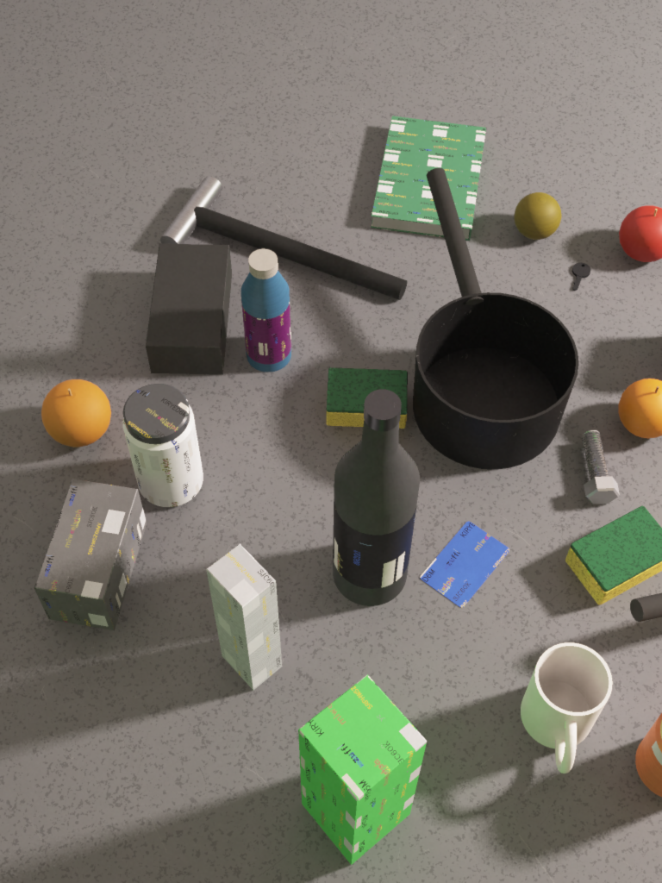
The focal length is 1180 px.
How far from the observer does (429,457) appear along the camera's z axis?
4.186ft

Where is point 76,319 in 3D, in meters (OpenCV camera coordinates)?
(-0.298, -0.142, 1.376)

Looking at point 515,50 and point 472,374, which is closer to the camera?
point 472,374

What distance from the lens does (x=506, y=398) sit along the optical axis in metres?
1.314

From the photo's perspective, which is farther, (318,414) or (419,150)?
(419,150)

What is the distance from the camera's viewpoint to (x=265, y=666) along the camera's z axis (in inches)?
43.77

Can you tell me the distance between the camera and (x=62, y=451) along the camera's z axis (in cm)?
127.7

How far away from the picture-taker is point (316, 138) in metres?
1.541

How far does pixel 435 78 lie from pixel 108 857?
108.4 centimetres

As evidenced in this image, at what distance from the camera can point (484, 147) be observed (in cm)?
153.4

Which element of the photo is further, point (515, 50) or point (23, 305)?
point (515, 50)

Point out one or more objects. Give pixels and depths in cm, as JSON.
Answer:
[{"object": "hammer", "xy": [273, 241], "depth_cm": 141.1}, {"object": "bottle", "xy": [374, 507], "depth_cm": 101.9}]

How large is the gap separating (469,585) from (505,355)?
29.4 centimetres

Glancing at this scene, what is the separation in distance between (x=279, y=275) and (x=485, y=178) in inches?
15.81

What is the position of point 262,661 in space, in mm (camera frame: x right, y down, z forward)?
(-64, 205, 1095)

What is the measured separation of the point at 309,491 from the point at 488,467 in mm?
194

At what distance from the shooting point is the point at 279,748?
110.1 centimetres

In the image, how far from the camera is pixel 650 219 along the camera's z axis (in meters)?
1.384
